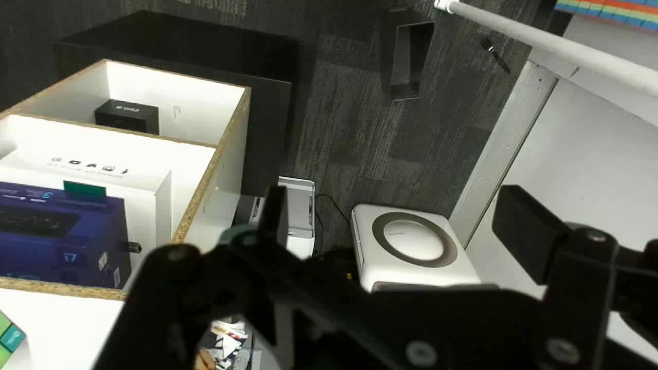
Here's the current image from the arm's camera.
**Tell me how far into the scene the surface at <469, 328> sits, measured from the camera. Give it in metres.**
Looks like 0.082 metres.

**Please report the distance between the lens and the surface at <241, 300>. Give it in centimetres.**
It's roughly 11.5 centimetres from the lens.

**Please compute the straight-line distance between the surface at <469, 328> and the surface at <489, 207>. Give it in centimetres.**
Estimated: 165.6 centimetres.

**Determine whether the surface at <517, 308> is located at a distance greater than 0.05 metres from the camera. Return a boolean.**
true

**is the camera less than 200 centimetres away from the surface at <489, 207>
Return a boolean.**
true

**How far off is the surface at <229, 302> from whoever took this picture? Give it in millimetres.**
It's about 113 millimetres away.

